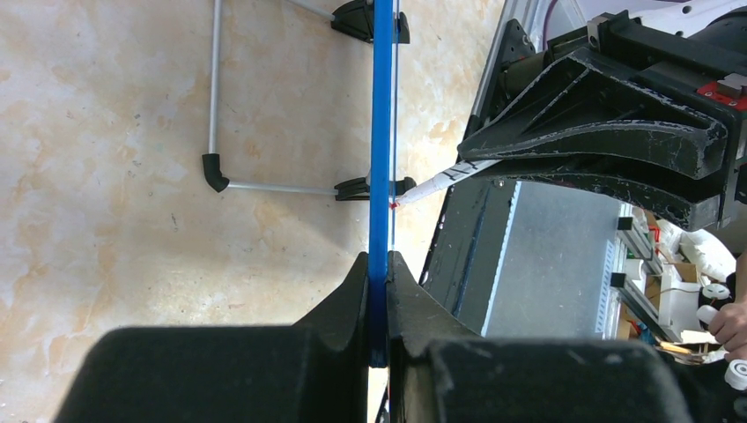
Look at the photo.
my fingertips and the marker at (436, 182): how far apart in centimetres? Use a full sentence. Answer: The marker at (436, 182) is located 9.9 centimetres from the end effector's fingertips.
